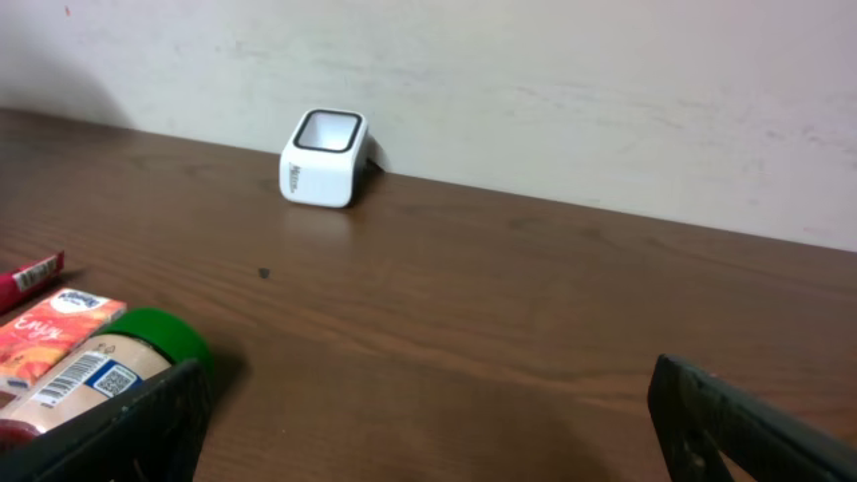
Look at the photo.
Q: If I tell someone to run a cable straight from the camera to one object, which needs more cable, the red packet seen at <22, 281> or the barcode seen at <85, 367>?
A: The red packet
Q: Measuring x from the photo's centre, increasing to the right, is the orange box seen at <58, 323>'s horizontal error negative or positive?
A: Negative
